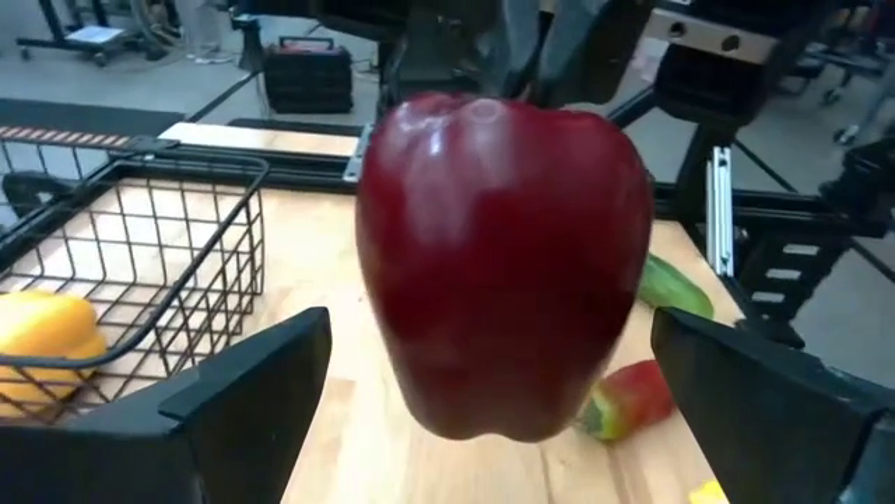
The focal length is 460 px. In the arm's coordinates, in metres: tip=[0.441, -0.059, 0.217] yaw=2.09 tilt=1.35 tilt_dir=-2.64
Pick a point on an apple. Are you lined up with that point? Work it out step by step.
Apple: pixel (505, 266)
Going straight down, the gripper lands at: (492, 335)
Error right in the picture ≈ -0.002 m
Error up in the picture ≈ -0.012 m, ignoring height (the point only appears above the landing spot because of the viewpoint)
Picture right, in the arm's axes = (cos(yaw), sin(yaw)) = (cos(2.09), sin(2.09)) = (-0.496, 0.868)
Picture up, in the arm's axes = (-sin(yaw), cos(yaw)) = (-0.868, -0.496)
Move = error right * picture right + error up * picture up = -0.002 * (-0.496, 0.868) + (-0.012) * (-0.868, -0.496) = (0.011, 0.004) m
Goal = tip + move = (0.441, -0.059) + (0.011, 0.004) = (0.452, -0.055) m
Length of the move = sqrt(0.011^2 + 0.004^2) = 0.012 m
Lined up (within 0.02 m)? 0.012 < 0.02, so yes
